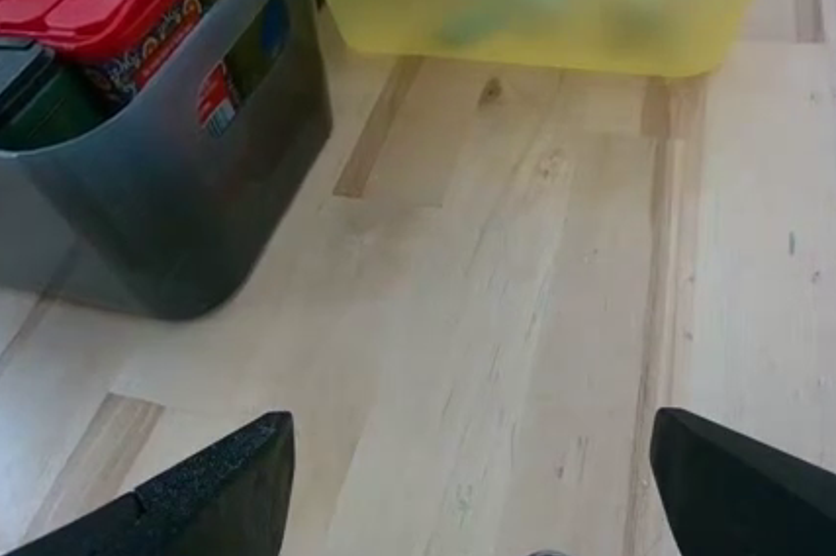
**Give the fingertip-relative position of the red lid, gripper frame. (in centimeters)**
left 10.2 cm, up 7.9 cm, forward 9.6 cm

